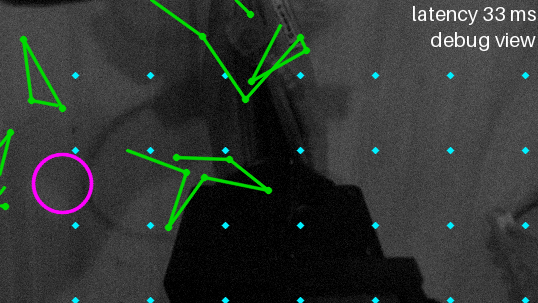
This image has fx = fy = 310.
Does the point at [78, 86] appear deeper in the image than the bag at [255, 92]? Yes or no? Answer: yes
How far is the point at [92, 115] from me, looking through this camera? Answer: approx. 0.255 m
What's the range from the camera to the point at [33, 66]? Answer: approx. 0.243 m
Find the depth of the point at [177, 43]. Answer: approx. 0.253 m
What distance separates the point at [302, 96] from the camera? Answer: approx. 0.187 m
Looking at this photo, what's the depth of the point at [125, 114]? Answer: approx. 0.258 m
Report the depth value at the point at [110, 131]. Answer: approx. 0.259 m
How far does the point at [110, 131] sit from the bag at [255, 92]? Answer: approx. 0.145 m
